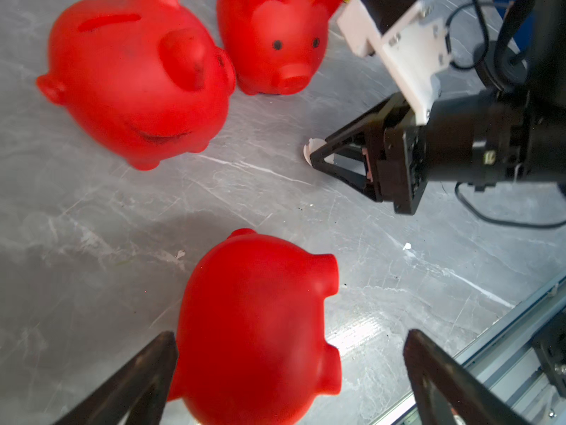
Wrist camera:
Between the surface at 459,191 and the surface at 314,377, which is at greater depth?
the surface at 459,191

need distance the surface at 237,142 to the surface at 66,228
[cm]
16.0 centimetres

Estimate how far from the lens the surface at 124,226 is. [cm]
21.0 centimetres

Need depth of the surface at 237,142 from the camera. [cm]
25.4 centimetres

